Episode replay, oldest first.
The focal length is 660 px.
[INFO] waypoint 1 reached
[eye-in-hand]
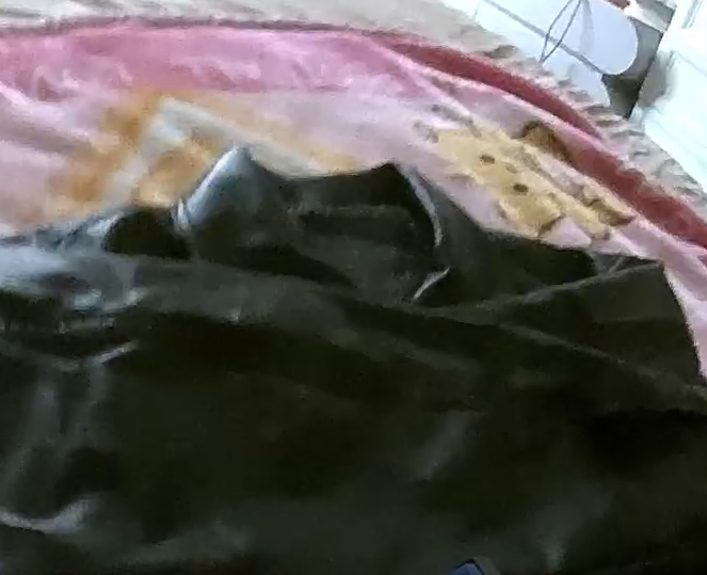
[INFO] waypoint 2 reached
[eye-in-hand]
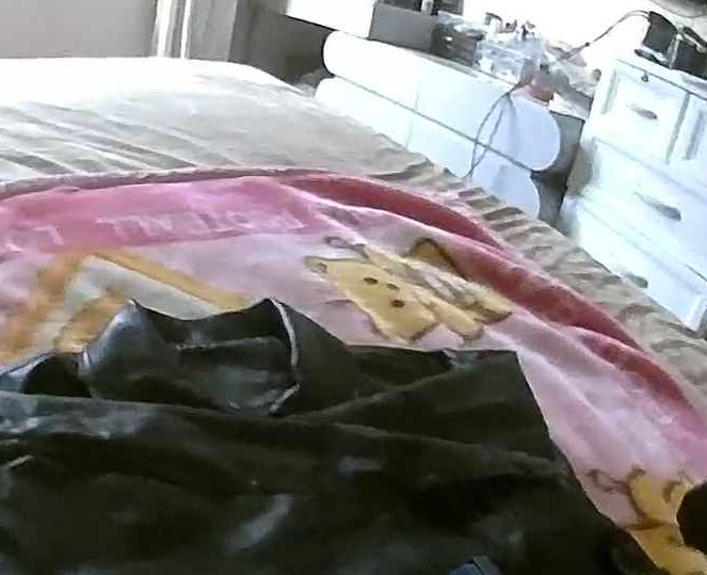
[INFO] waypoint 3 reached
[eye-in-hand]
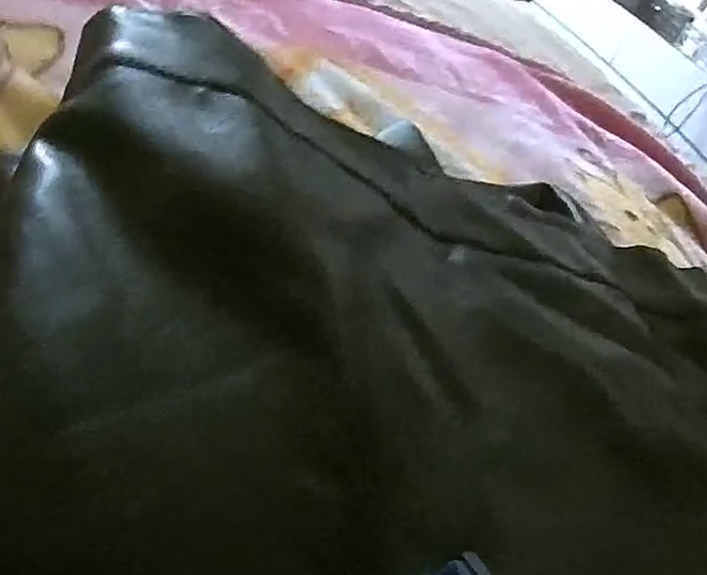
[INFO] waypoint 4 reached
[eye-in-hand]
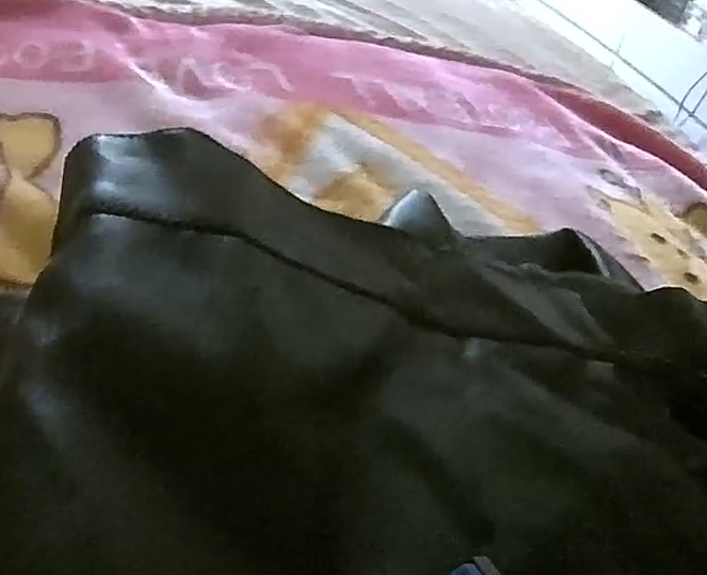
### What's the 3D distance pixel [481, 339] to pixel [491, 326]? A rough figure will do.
roughly 1 cm

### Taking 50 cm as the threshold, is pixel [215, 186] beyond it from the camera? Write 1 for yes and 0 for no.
0

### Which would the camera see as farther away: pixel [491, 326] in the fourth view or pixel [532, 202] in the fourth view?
pixel [532, 202] in the fourth view

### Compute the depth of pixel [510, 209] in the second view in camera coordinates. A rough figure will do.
roughly 107 cm

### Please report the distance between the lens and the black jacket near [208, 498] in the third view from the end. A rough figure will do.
roughly 32 cm

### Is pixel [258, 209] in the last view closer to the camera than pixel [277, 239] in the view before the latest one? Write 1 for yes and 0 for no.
0

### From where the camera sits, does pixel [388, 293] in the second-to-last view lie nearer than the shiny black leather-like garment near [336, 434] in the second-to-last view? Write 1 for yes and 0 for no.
0

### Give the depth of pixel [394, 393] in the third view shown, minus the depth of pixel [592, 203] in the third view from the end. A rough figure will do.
-153 cm

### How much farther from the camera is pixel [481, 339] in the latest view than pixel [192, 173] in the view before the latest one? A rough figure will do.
7 cm

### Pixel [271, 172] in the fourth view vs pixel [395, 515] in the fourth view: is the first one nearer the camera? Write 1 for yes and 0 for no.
0

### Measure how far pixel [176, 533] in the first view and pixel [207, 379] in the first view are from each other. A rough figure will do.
roughly 6 cm

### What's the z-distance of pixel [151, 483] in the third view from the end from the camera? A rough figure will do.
roughly 31 cm

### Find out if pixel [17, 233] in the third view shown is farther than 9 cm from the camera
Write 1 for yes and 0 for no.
1

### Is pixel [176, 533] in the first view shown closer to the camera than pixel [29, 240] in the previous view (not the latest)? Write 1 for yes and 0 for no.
0

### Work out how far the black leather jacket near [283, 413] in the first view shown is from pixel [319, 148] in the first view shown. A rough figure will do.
roughly 30 cm

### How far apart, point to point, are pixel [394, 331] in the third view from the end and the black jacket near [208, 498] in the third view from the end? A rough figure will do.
roughly 30 cm

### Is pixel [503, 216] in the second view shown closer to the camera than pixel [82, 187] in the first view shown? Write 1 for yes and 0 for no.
0

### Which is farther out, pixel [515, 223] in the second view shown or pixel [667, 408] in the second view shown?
pixel [515, 223] in the second view shown

